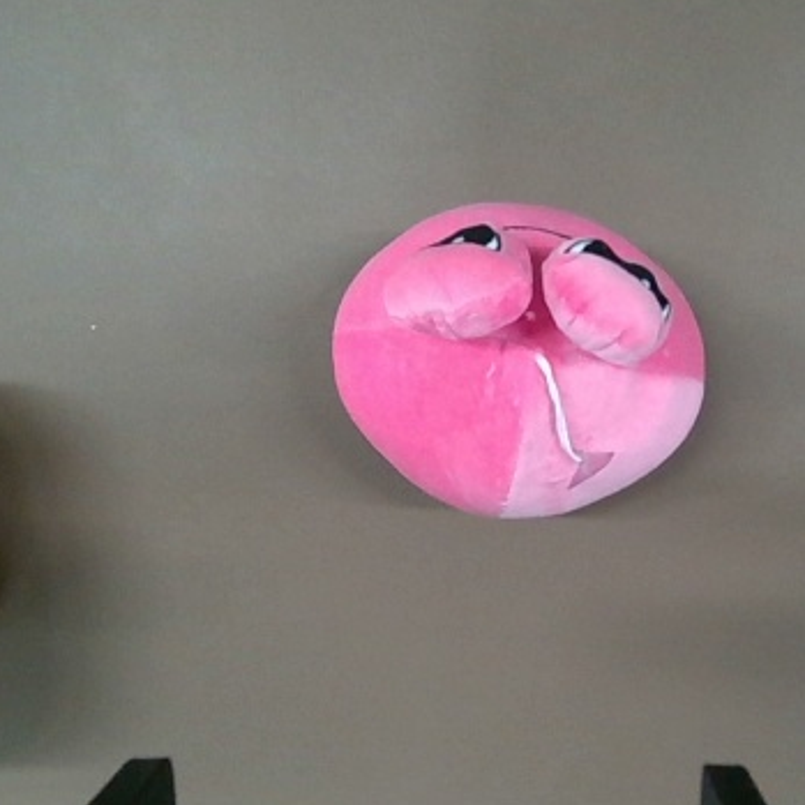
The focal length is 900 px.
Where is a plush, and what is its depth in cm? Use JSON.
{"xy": [517, 356], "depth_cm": 37.9}
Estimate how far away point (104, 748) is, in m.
0.583
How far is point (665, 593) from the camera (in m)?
0.544
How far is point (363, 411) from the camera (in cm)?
44.3
